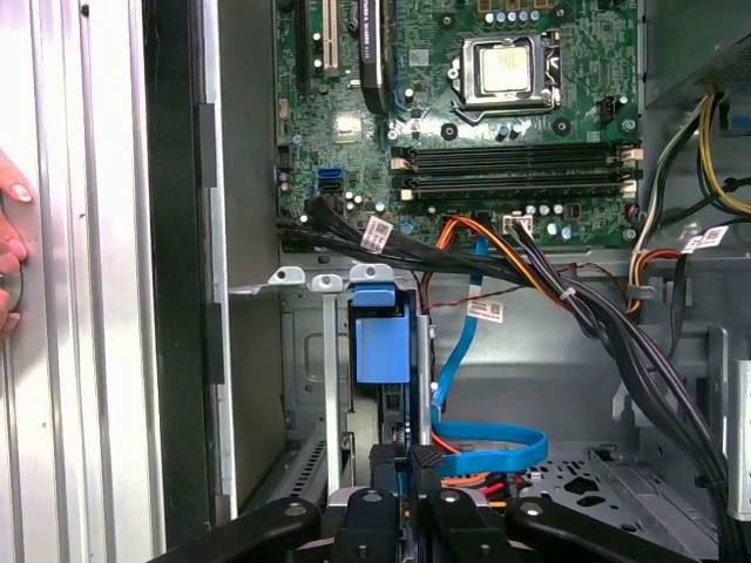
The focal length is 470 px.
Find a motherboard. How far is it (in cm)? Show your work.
Position in the image: (426, 112)
Edges: (277, 123), (638, 123)
Apparent size = 638 - 277 = 361 px
True size ~ 24.6 cm
Distance from the camera = focal length * true size / apparent size = 470 * 24.6 / 361 = 32.0 cm
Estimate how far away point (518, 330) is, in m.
0.34
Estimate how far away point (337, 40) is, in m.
0.31
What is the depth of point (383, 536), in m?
0.09
